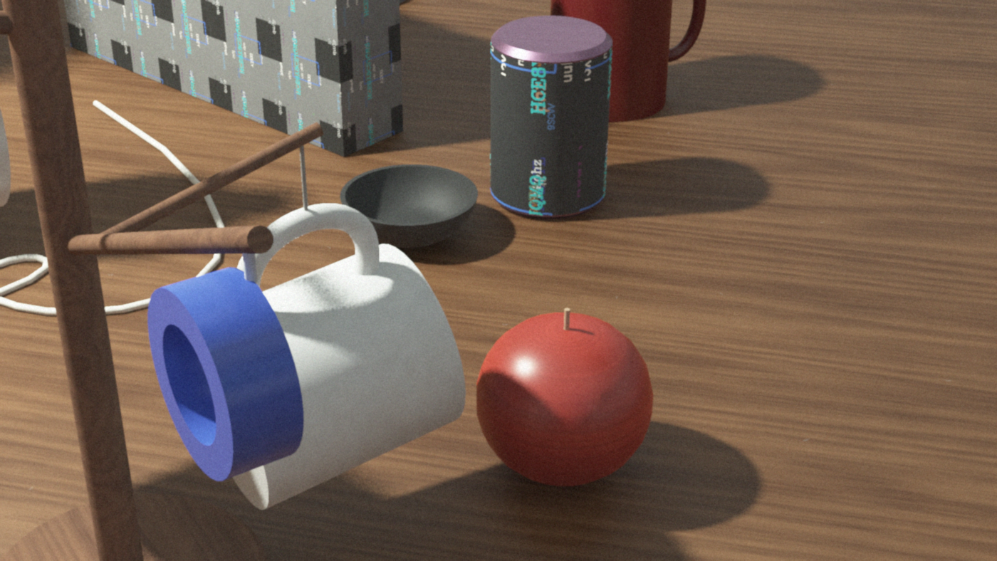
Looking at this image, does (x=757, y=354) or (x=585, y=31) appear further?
(x=585, y=31)

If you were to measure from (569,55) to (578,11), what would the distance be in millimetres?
164

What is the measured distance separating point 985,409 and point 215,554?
38.5 cm

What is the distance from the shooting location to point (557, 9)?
39.67 inches

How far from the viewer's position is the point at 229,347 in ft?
1.11

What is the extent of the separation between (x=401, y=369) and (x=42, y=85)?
17.9 centimetres

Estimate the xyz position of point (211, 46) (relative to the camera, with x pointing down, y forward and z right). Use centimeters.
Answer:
(-16.8, 102.1, -20.6)

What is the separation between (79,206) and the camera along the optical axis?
1.614 ft

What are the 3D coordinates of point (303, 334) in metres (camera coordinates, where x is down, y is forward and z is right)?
(0.021, 0.557, -0.076)

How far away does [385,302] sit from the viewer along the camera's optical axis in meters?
0.57

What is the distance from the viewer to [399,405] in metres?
0.57

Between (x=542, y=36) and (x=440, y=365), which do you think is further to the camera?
(x=542, y=36)

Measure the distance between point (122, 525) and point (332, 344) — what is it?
10.9 centimetres

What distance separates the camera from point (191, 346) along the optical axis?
0.37m

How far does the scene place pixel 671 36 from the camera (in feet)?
3.86

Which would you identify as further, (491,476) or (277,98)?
(277,98)

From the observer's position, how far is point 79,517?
2.018 feet
